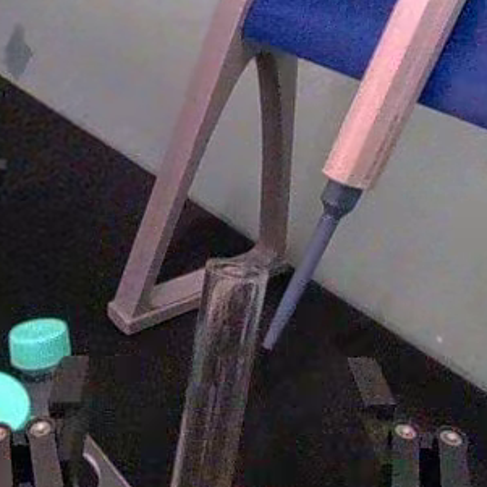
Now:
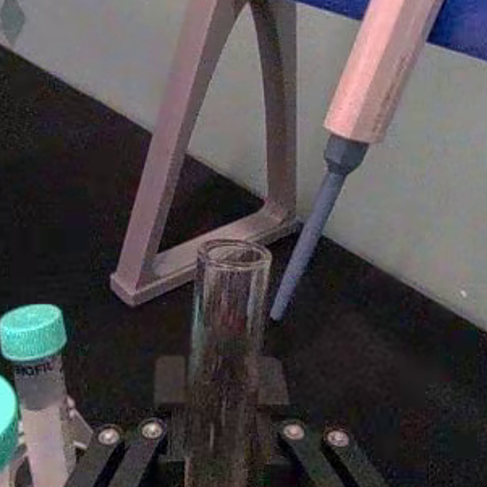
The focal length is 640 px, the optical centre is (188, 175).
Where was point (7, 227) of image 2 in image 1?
[9, 252]
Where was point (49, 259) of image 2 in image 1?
[49, 285]
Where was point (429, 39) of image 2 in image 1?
[419, 101]
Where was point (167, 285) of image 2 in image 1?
[163, 315]
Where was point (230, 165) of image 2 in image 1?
[225, 209]
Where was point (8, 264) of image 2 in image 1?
[10, 288]
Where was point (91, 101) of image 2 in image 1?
[91, 137]
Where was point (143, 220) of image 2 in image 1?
[144, 252]
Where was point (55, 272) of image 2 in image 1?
[55, 298]
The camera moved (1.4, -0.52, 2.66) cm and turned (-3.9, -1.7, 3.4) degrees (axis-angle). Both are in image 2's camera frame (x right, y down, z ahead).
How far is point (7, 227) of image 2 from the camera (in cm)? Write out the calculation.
In image 1: (9, 252)
Lens distortion: small
With the camera's turn undone = (9, 252) rotated by (3.9, 1.7, -3.4) degrees = (34, 217)
Disparity in x = 34 − 7 = 27 px
Pixels from centre = 34 − 188 = -154 px
Depth = (focal length × move right − pixels from centre × move ahead) ÷ disparity = (640 × 1.4 − (-154) × 2.66) ÷ 27 = (896 − (-409.64)) ÷ 27 = 1305.64 ÷ 27 = 48.4 cm
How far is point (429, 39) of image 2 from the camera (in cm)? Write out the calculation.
In image 1: (419, 101)
Lens distortion: small
With the camera's turn undone = (419, 101) rotated by (3.9, 1.7, -3.4) degrees = (437, 41)
Disparity in x = 437 − 429 = 8 px, too small to triangulate
Estimated depth ≈ 26.7 cm
